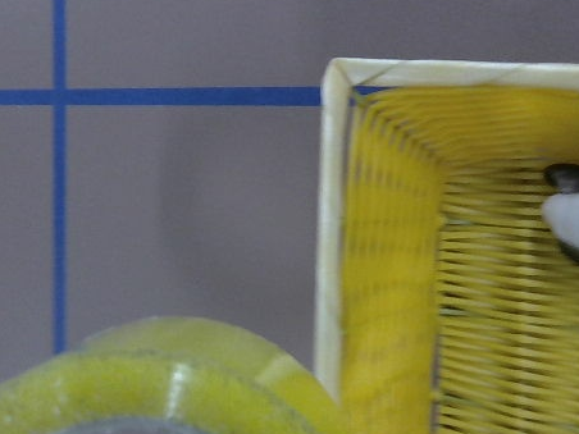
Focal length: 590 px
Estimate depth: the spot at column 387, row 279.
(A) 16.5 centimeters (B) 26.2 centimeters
B
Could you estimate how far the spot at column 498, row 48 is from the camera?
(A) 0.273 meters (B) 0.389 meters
A
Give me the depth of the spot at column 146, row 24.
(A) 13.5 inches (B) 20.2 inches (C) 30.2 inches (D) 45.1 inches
A
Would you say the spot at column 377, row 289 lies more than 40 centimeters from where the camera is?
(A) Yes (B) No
B
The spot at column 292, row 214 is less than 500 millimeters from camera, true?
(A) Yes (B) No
A
